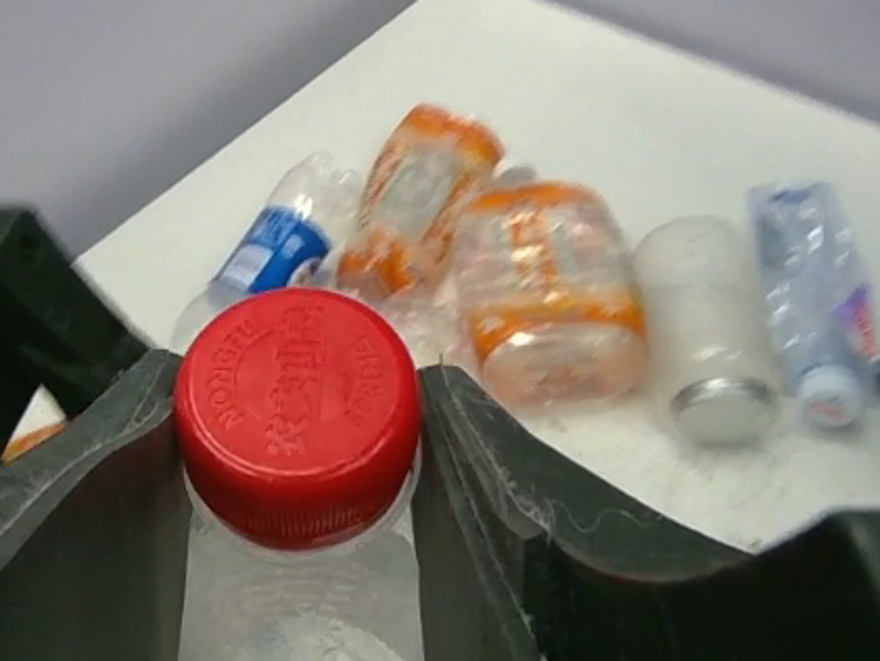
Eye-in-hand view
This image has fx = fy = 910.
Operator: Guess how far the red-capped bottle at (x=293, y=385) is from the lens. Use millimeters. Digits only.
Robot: 114
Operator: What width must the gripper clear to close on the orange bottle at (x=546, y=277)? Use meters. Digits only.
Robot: 0.103
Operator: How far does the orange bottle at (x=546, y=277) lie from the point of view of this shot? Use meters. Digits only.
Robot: 0.560
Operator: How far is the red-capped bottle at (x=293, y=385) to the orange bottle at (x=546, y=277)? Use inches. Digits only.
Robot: 18.4
